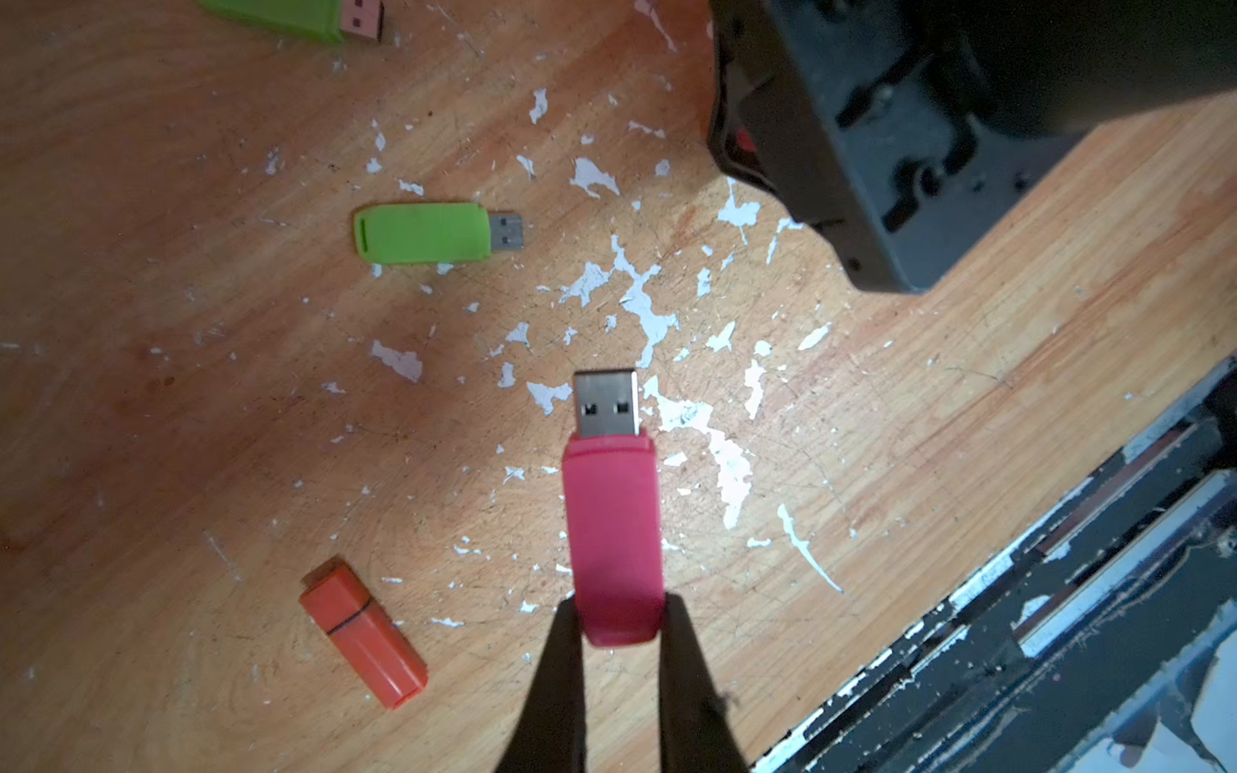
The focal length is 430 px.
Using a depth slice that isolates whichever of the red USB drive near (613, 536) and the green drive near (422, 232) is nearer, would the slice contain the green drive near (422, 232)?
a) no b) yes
a) no

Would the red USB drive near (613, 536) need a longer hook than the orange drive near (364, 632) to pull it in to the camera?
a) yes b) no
b) no

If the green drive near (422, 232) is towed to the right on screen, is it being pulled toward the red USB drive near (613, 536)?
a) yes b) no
a) yes

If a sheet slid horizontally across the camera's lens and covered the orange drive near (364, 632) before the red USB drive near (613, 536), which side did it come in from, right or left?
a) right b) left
b) left

